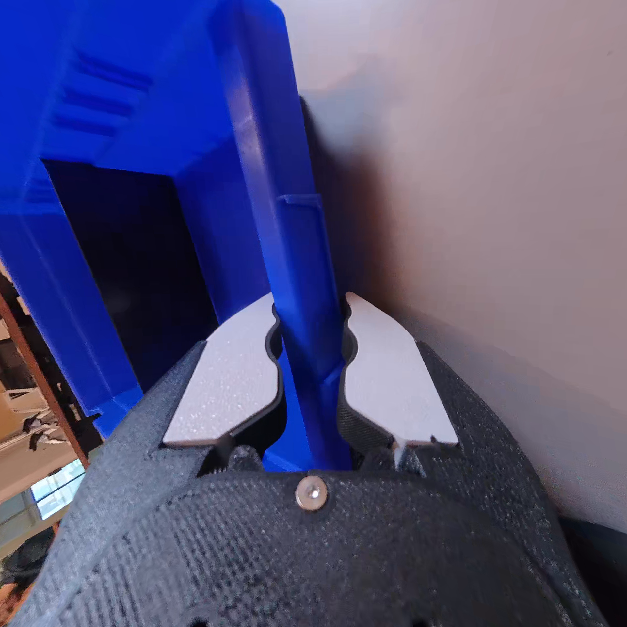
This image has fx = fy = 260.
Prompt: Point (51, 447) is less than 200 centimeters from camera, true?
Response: no

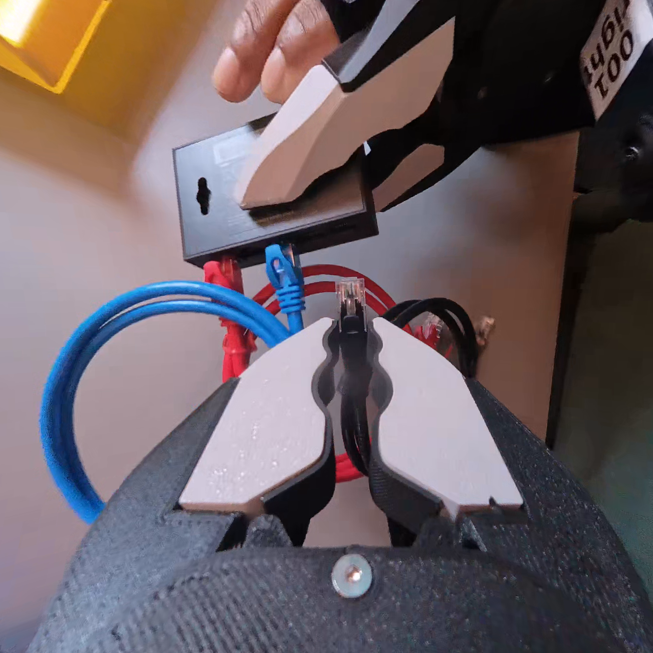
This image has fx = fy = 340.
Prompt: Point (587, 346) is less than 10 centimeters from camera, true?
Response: no

